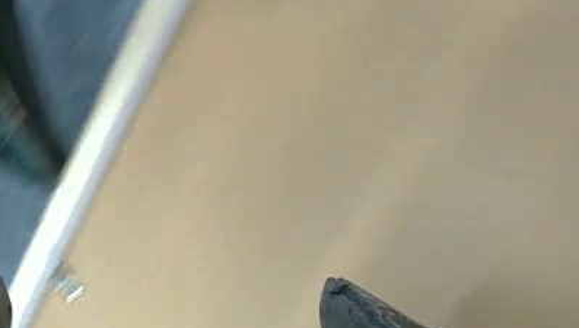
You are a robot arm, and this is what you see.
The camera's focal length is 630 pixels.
- farther from lens, the surface at (234,271) or the surface at (534,181): The surface at (234,271)
- point-to-point distance the hardboard at (460,89)–the surface at (95,299): 17.0 cm
- 3D dist the surface at (299,13) to the surface at (101,289): 14.1 cm
- the surface at (489,184) depth value: 20.3 cm
- Euclidean the surface at (489,184)–the surface at (534,181): 1.2 cm
- camera range to the hardboard at (460,89): 21.1 cm
